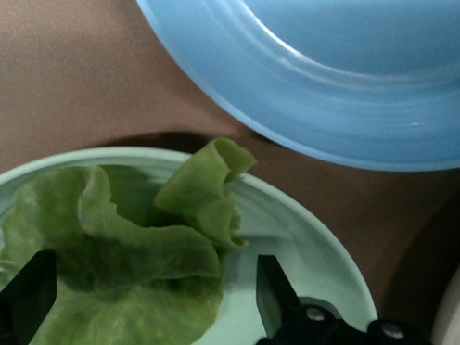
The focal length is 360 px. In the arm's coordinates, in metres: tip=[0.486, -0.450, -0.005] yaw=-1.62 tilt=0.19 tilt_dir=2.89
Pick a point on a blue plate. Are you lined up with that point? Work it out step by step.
Blue plate: pixel (321, 24)
Where the gripper would land: (156, 273)
Gap right in the picture ≈ 0.064 m
Gap up in the picture ≈ 0.107 m
Picture right, in the arm's axes = (cos(yaw), sin(yaw)) = (cos(-1.62), sin(-1.62)) = (-0.049, -0.999)
Picture up, in the arm's axes = (-sin(yaw), cos(yaw)) = (0.999, -0.049)
Move = gap right × picture right + gap up × picture up = 0.064 × (-0.049, -0.999) + 0.107 × (0.999, -0.049) = (0.104, -0.069) m
New position = tip + move = (0.486, -0.450) + (0.104, -0.069) = (0.590, -0.519) m
Length of the move = √(0.104² + (-0.069)²) = 0.125 m
Lined up (within 0.02 m)? 0.125 ≥ 0.02, so no
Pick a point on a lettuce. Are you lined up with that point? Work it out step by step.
Lettuce: pixel (140, 270)
Where the gripper would land: (156, 273)
Gap right in the picture ≈ -0.004 m
Gap up in the picture ≈ 0.015 m
Picture right, in the arm's axes = (cos(yaw), sin(yaw)) = (cos(-1.62), sin(-1.62)) = (-0.049, -0.999)
Picture up, in the arm's axes = (-sin(yaw), cos(yaw)) = (0.999, -0.049)
Move = gap right × picture right + gap up × picture up = -0.004 × (-0.049, -0.999) + 0.015 × (0.999, -0.049) = (0.015, 0.003) m
New position = tip + move = (0.486, -0.450) + (0.015, 0.003) = (0.501, -0.447) m
Length of the move = √(0.015² + 0.003²) = 0.015 m
Lined up (within 0.02 m)? 0.015 < 0.02, so yes
